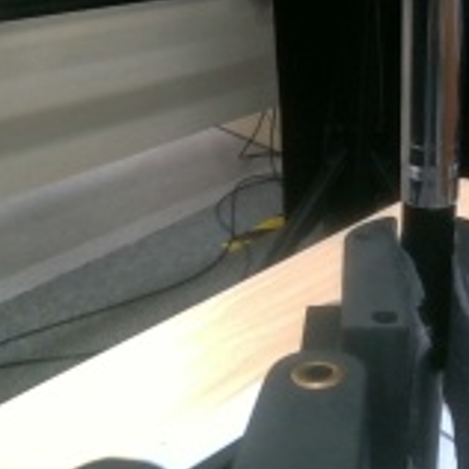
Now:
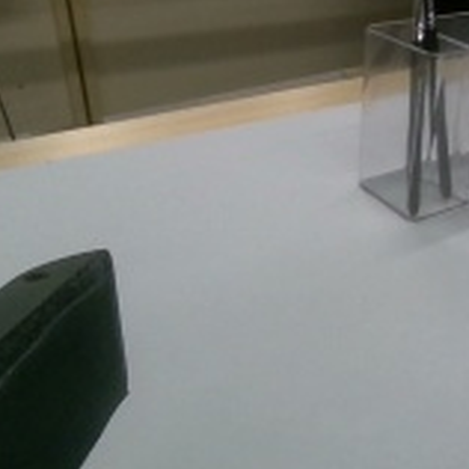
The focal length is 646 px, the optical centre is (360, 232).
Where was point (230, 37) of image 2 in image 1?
[59, 115]
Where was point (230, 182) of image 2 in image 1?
out of view
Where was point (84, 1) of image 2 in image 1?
out of view
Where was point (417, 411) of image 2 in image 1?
out of view
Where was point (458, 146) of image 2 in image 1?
out of view
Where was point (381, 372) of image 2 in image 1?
out of view
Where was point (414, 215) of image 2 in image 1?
out of view
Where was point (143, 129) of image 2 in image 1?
out of view
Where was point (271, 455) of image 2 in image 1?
out of view
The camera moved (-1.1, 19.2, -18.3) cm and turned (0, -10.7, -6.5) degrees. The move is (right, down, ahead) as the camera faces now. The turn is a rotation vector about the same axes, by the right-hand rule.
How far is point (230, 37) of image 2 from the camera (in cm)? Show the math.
Same point in image 1: (59, 115)
Lens distortion: small
Corrected for the turn = (59, 115) rotated by (0, 10.7, 6.5) degrees = (209, 98)
Shift in y = 98 - 37 = 61 px
Pixels from centre = 98 - 232 = -134 px
Depth = (focal length * move down - pixels from centre * move ahead) / shift = (646 * 19.2 - (-134) * (-18.3)) / 61 = (12403.2 - 2452.2) / 61 = 9951 / 61 = 163.1 cm
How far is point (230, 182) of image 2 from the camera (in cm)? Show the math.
Same point in image 1: out of view, so can't triangulate
Depth by eye ≈ 40.7 cm
